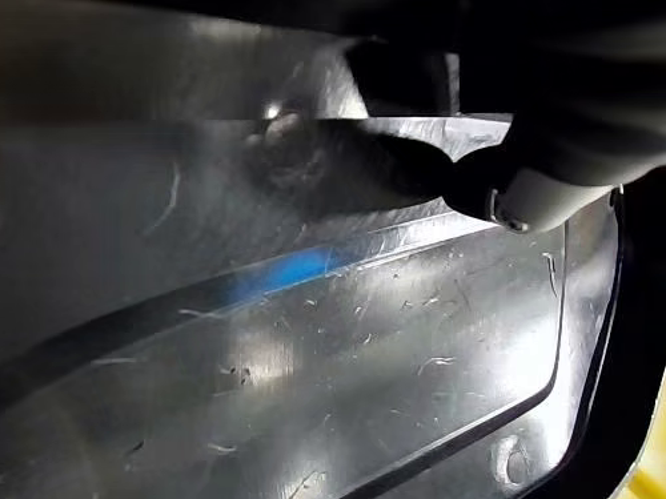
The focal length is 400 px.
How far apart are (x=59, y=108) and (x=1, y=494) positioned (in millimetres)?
71

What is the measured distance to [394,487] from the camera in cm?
13.2

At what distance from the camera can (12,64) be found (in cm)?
6.3

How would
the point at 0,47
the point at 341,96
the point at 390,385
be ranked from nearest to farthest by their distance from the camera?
1. the point at 0,47
2. the point at 341,96
3. the point at 390,385

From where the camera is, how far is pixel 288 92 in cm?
8.2

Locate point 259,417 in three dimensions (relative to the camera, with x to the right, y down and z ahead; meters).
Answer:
(-0.018, 0.040, 0.100)

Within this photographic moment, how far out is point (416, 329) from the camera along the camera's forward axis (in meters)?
0.117

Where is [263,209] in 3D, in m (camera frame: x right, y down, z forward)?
(-0.015, -0.009, 0.087)

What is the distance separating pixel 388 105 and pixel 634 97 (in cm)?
4.8

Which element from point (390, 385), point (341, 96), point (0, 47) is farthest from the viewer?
point (390, 385)

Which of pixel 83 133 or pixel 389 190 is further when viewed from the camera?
pixel 389 190

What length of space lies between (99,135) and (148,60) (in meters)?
0.016

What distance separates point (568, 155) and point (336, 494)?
11.4cm

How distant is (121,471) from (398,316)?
0.238ft

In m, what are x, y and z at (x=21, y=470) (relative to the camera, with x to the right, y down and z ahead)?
(-0.057, 0.041, 0.079)

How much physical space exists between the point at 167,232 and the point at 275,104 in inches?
1.31

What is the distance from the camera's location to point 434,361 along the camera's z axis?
125 millimetres

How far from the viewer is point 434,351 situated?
0.408ft

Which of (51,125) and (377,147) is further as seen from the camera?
(377,147)

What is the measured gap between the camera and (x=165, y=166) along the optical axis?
7.8 centimetres

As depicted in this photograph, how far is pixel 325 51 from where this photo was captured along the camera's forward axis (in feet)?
0.265

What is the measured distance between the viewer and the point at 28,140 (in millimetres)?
68
